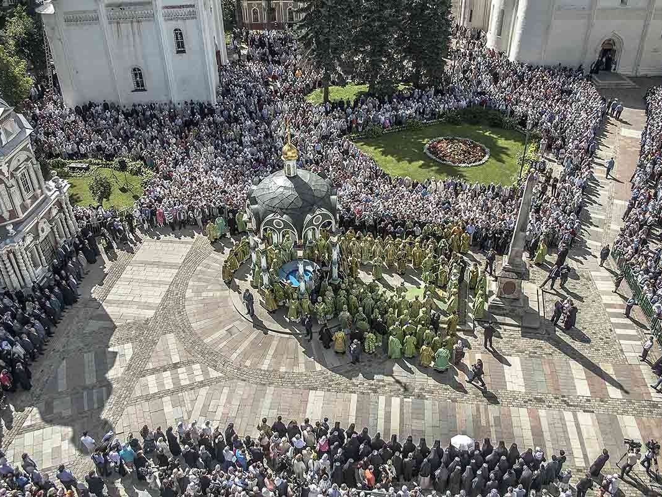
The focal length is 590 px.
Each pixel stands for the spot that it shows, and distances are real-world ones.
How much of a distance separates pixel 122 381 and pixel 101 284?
631cm

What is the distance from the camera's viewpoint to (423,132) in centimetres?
3832

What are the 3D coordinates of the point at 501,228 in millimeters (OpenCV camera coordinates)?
(7577, -898, 26299)

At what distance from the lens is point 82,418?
63.7 ft

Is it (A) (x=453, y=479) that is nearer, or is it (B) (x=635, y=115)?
(A) (x=453, y=479)

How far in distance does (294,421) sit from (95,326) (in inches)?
401

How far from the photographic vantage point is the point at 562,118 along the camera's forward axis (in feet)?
117

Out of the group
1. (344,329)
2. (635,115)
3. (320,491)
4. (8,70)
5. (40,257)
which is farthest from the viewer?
(635,115)

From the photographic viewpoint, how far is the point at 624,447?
18.0 metres

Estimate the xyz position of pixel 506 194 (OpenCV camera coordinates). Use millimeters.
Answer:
(8703, -2697, 29353)

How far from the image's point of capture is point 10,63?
3304 centimetres

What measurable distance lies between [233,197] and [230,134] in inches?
299

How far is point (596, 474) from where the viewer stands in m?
16.8

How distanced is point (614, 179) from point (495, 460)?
22.3 m

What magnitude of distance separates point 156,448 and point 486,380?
10.9 meters

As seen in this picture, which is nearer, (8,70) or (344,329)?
(344,329)

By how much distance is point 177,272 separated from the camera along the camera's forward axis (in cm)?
2633

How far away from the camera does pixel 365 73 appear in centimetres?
3998

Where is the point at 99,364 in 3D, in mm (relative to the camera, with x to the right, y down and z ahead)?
(-8446, 4216, 21556)

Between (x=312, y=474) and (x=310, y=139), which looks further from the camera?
(x=310, y=139)

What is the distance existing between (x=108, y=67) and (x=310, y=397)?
29.7 metres

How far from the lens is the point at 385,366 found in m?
20.9

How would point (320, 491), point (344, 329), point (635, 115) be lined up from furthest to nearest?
1. point (635, 115)
2. point (344, 329)
3. point (320, 491)
